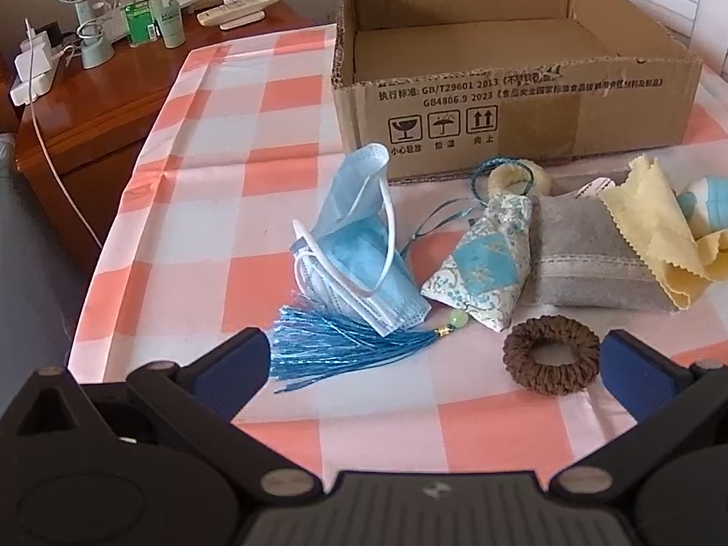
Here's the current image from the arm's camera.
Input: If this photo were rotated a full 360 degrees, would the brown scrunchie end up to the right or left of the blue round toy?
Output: left
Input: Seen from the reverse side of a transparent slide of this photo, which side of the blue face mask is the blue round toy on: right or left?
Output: left
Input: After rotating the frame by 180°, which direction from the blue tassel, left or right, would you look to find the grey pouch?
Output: left
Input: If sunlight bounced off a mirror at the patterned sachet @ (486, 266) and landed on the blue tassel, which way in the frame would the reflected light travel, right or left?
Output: left
